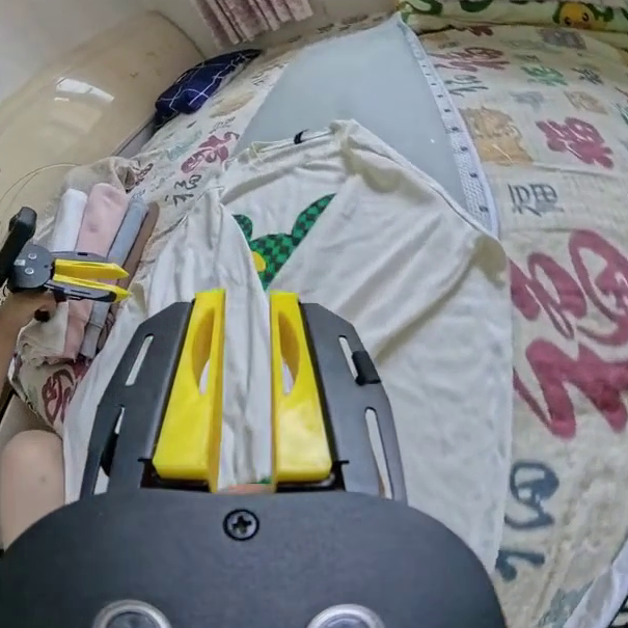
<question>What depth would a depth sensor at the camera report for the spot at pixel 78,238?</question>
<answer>About 23 inches</answer>
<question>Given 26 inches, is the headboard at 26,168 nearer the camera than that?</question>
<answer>No</answer>
